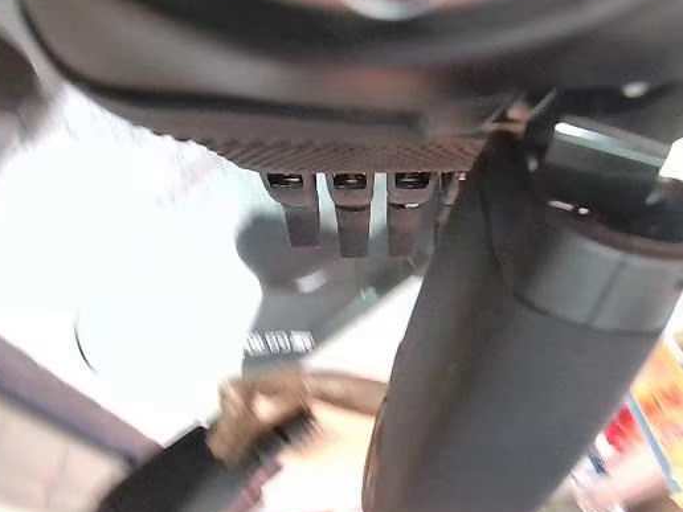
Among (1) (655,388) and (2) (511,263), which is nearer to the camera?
(2) (511,263)

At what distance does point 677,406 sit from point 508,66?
1.844 ft

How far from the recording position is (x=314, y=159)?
0.086 metres

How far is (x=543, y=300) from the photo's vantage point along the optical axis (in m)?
0.059

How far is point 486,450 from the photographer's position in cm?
8.0

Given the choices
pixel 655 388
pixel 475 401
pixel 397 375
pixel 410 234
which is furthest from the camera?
pixel 655 388

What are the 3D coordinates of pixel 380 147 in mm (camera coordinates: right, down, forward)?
(8, -21, 78)

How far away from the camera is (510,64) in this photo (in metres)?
0.052

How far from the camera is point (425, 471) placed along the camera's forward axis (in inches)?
3.61

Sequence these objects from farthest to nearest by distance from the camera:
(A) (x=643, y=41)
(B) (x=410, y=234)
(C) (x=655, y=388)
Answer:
1. (C) (x=655, y=388)
2. (B) (x=410, y=234)
3. (A) (x=643, y=41)

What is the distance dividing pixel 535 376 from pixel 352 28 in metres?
0.061

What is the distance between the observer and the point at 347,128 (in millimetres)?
69

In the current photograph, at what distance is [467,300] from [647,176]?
34 millimetres

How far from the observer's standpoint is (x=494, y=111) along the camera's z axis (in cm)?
6.0

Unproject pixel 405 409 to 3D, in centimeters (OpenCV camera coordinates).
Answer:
(1.5, 3.7, 9.3)

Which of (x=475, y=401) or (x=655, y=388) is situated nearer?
(x=475, y=401)

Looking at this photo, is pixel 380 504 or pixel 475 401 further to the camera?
pixel 380 504

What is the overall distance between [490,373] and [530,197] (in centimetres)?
3.2

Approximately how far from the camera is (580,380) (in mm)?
64

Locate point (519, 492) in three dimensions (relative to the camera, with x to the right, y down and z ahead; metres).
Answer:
(0.040, 0.053, 0.085)

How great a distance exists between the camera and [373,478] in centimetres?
11.2
